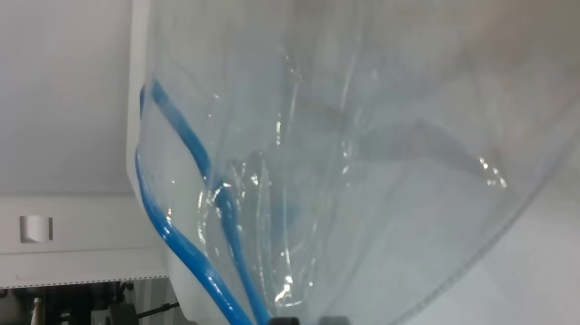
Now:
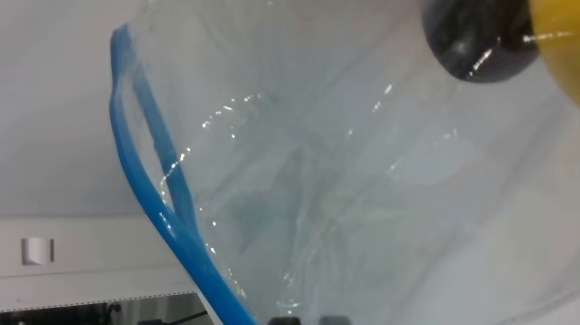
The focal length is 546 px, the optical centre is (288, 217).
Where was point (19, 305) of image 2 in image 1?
[18, 282]
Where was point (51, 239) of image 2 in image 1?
[50, 217]
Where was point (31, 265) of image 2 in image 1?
[30, 243]
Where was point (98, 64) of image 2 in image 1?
[81, 38]
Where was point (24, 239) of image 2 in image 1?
[22, 216]
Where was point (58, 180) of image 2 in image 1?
[45, 157]
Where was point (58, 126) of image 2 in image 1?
[43, 102]
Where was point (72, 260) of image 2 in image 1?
[71, 238]
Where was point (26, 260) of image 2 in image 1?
[25, 238]
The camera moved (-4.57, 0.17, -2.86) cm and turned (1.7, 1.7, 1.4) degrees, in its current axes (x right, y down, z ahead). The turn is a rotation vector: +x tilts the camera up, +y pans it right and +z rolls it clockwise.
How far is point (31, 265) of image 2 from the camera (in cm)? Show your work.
Same point in image 1: (30, 243)
Lens distortion: small
With the camera's turn undone = (30, 243) rotated by (-1.7, -1.7, -1.4) degrees = (10, 266)
Disparity in x = 10 - 31 = -21 px
Pixels from centre = 10 - 288 = -278 px
Depth = (focal length · move right - pixels from centre · move ahead) / disparity = (546 · (-4.57) - (-278) · (-2.86)) / (-21) = (-2495.22 - 795.08) / (-21) = -3290.3 / (-21) = 156.7 cm
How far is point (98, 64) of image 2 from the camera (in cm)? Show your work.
Same point in image 1: (81, 38)
Lens distortion: small
With the camera's turn undone = (81, 38) rotated by (-1.7, -1.7, -1.4) degrees = (60, 59)
Disparity in x = 60 - 98 = -38 px
Pixels from centre = 60 - 288 = -228 px
Depth = (focal length · move right - pixels from centre · move ahead) / disparity = (546 · (-4.57) - (-228) · (-2.86)) / (-38) = (-2495.22 - 652.08) / (-38) = -3147.3 / (-38) = 82.8 cm
